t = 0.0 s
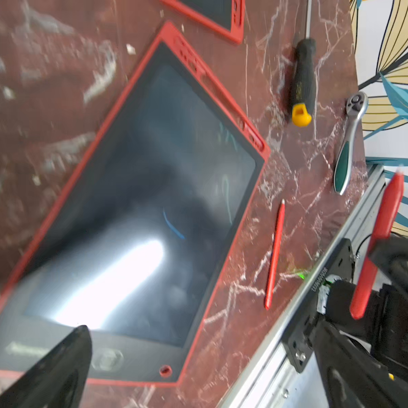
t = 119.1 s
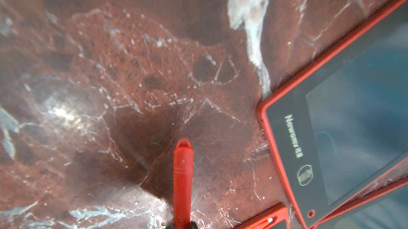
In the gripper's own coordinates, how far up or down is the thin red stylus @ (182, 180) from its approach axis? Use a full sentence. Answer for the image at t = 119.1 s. Seen from the wrist camera, the thin red stylus @ (182, 180) sits off the gripper axis vertically, at 1.4in up.
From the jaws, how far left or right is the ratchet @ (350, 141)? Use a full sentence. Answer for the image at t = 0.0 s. The sideways correction needed to align the end effector with the ratchet @ (350, 141) is 8.6in to the right.
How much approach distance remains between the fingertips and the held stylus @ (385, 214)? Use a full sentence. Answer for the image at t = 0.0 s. Moving straight along its axis, the tool tip reaches the level of the held stylus @ (385, 214) after 2.6in.
